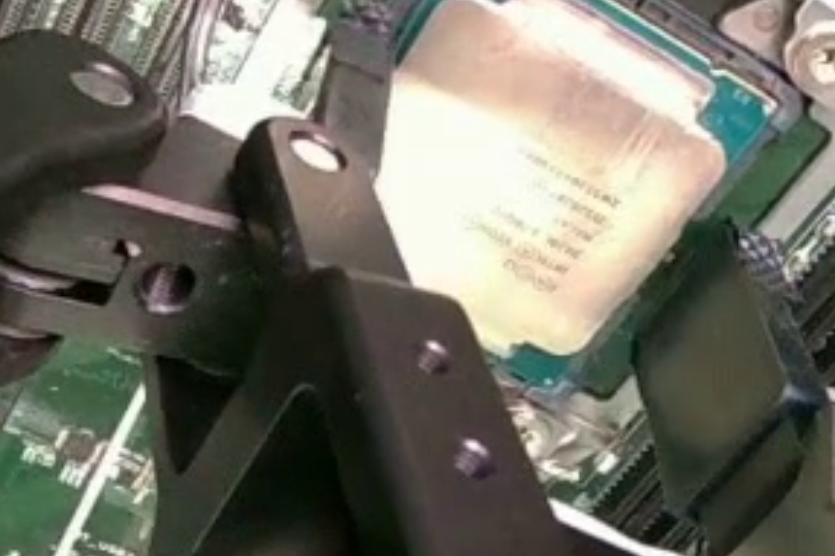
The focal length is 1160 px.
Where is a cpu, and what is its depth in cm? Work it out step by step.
Pixel: (557, 202)
Opposite edges: (394, 76), (673, 243)
Size in the image = sqrt((673 - 394)^2 + (243 - 76)^2) = 325 px
True size ≈ 4.3 cm
Distance = focal length * true size / size in the image = 1160 * 4.3 / 325 = 15.3 cm
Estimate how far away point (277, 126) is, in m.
0.112
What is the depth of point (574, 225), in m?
0.151
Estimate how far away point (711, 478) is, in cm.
12.8
